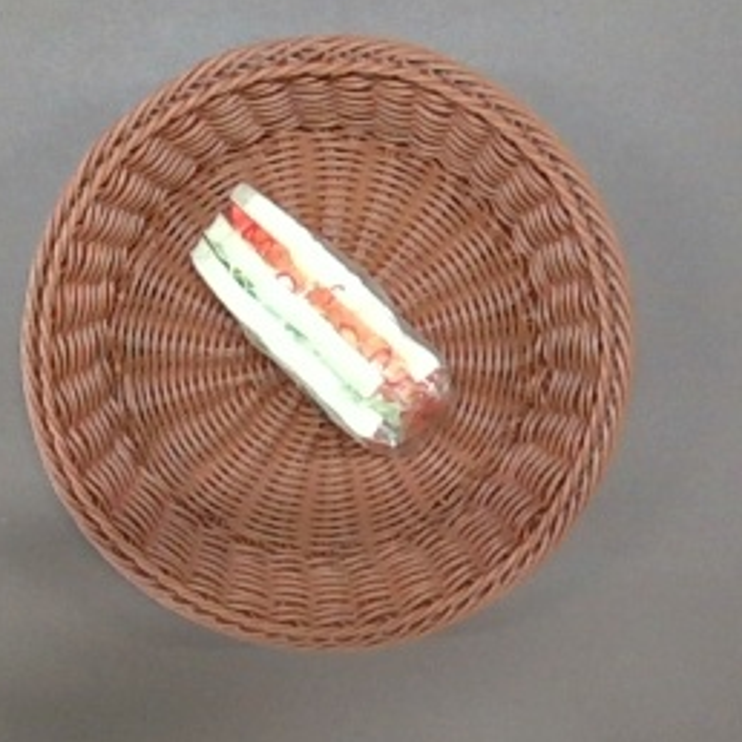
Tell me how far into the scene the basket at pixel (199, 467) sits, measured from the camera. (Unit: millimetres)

590 mm

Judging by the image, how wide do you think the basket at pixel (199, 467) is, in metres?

0.290 m

